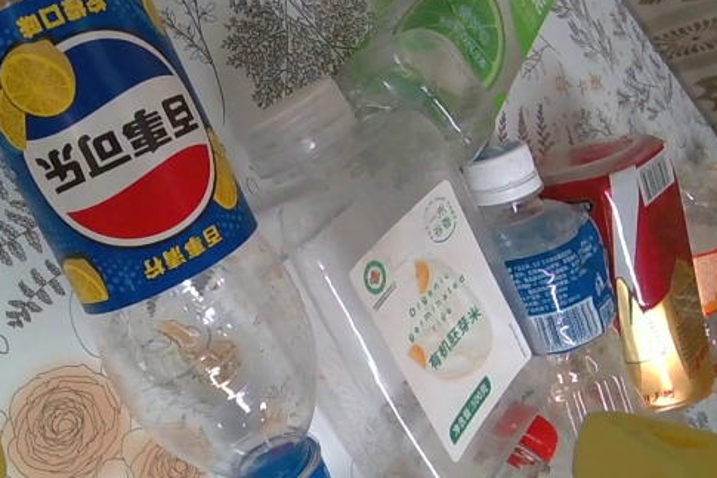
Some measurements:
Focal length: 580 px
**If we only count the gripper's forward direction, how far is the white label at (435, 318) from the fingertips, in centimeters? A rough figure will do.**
11 cm

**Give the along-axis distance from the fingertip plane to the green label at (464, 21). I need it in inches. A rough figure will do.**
6 in

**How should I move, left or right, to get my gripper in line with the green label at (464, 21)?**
right

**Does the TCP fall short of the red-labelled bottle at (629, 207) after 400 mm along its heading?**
no

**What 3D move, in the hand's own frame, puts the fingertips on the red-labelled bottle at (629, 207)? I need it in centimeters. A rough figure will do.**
16 cm to the right, 4 cm down and 18 cm forward

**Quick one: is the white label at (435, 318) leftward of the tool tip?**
no

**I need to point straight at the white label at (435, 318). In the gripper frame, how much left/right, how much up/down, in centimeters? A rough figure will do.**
6 cm to the right and 5 cm down

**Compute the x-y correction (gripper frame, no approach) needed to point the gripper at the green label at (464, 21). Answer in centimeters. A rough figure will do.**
7 cm to the right and 5 cm up

